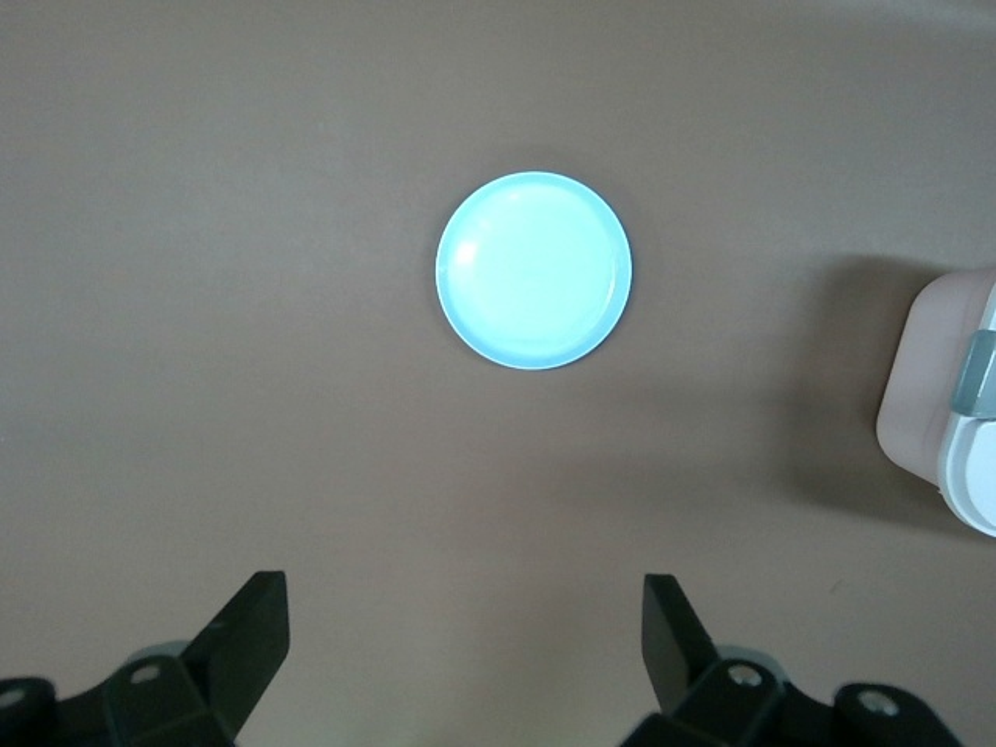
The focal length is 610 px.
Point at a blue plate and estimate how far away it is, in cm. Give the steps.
Location: (534, 263)
Edges: (533, 173), (533, 369)
Size in the image = 369 - 173 = 196 px
Real size ≈ 18.5 cm
Depth = focal length * real size / size in the image = 610 * 18.5 / 196 = 57.6 cm
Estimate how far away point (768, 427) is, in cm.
60.7
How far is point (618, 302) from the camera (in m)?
0.579
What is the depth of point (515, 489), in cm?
62.0
